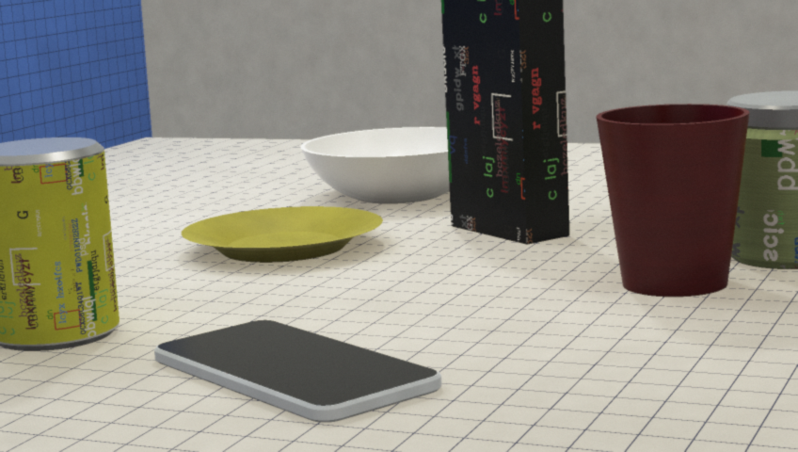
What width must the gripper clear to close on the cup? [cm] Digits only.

7.5

